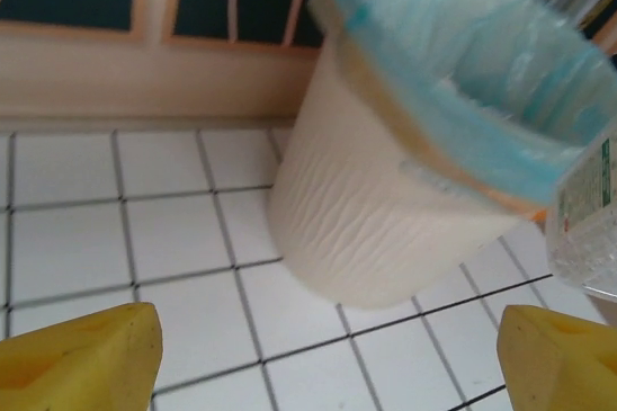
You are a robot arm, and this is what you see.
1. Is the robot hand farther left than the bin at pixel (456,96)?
yes
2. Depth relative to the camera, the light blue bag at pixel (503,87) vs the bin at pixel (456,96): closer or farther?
farther
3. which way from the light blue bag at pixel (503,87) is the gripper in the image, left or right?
left
